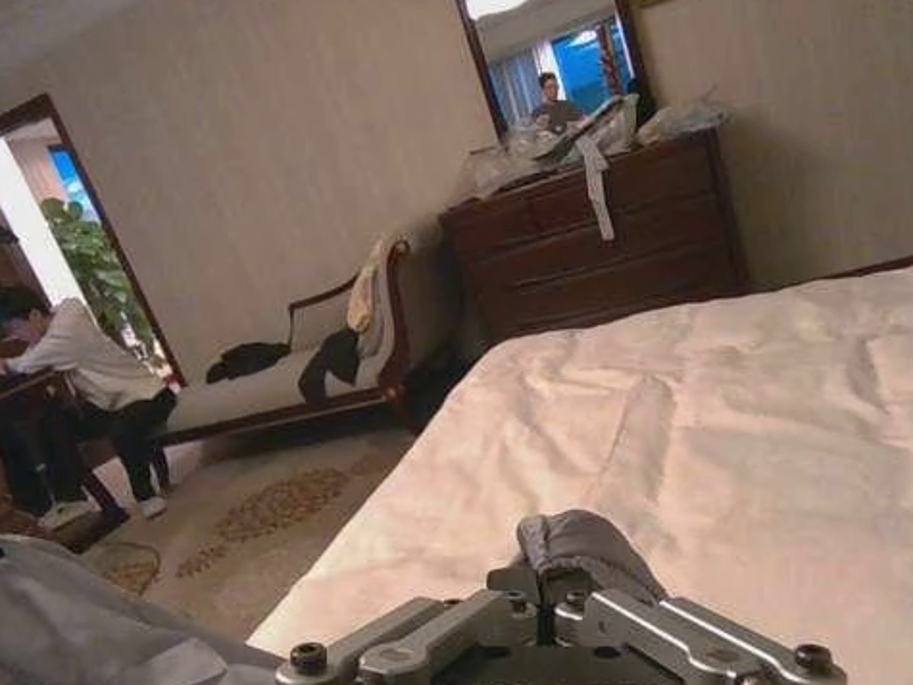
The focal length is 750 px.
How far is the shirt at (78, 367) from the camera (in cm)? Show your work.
Actual size: about 46.9 cm
Edge pixels: (45, 335), (121, 408)
Size in the image = sqrt((121 - 45)^2 + (408 - 335)^2) = 105 px
Depth = focal length * actual size / size in the image = 750 * 46.9 / 105 = 335.0 cm
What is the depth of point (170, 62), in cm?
384.6
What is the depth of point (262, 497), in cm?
334.6
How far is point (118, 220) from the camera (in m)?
4.323
